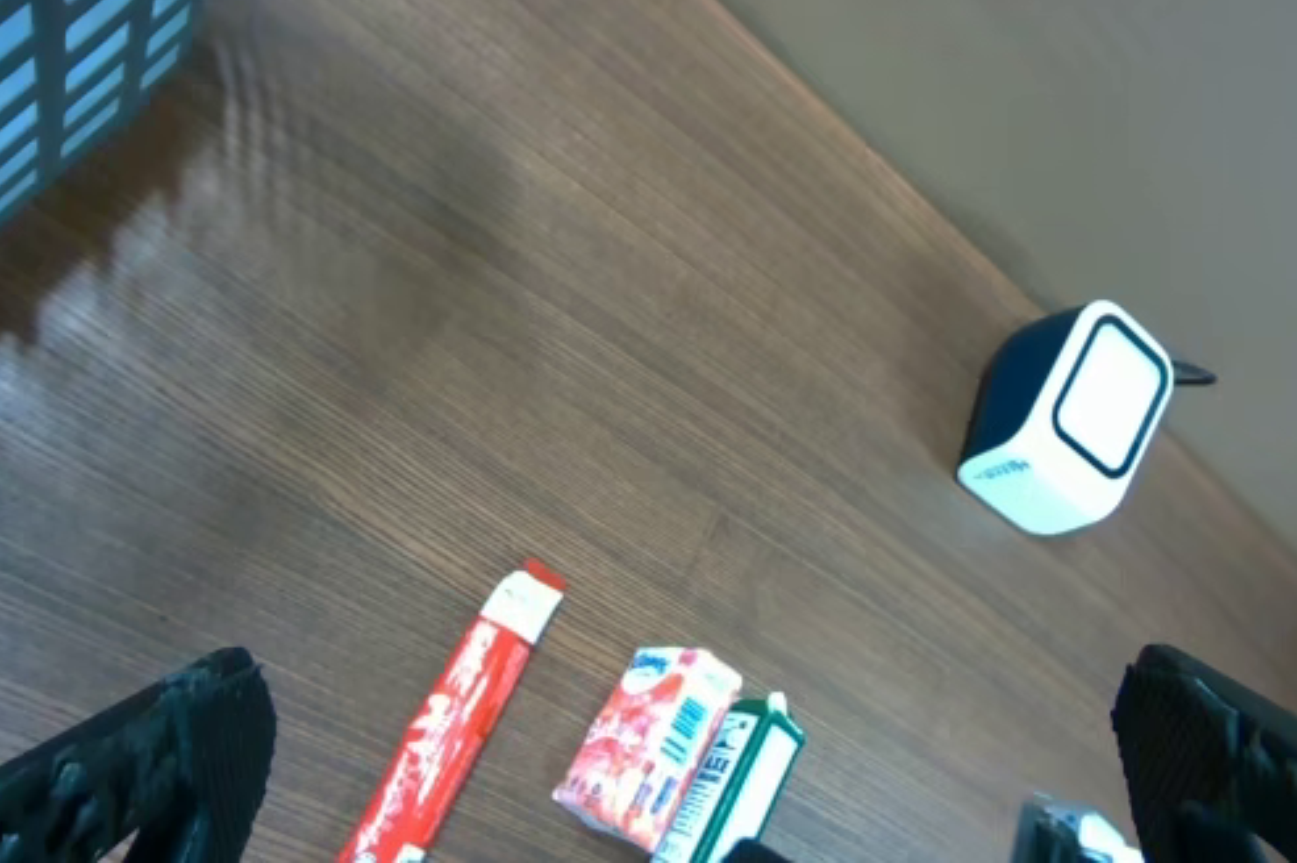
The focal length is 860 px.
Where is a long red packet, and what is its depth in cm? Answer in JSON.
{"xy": [461, 709], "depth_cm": 33.1}
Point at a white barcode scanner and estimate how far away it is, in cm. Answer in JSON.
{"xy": [1074, 393], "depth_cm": 49.1}
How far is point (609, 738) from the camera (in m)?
0.342
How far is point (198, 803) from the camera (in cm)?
8.3
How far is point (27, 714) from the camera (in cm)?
27.0
